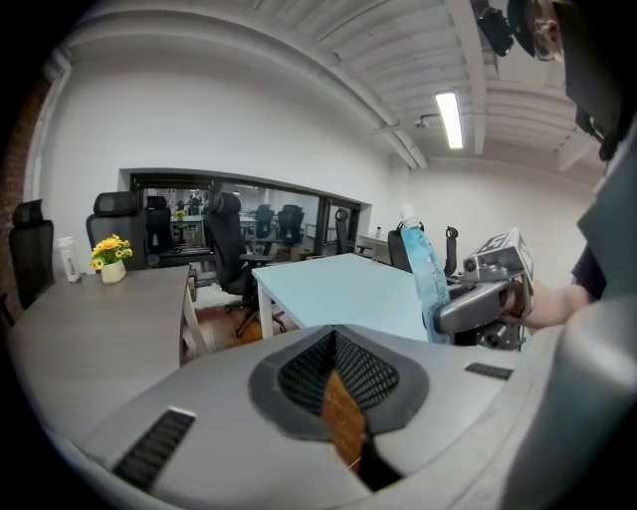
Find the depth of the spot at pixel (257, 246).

It's about 1.8 metres away.

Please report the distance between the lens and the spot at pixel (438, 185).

Maybe 2.5 metres.

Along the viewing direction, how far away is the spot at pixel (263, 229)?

Depth: 1.8 metres.

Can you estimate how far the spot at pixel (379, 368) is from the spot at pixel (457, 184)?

Somewhere around 3.4 metres.

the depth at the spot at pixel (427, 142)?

It's roughly 2.4 metres from the lens.

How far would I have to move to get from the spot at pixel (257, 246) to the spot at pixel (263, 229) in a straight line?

Straight line: 0.2 metres.

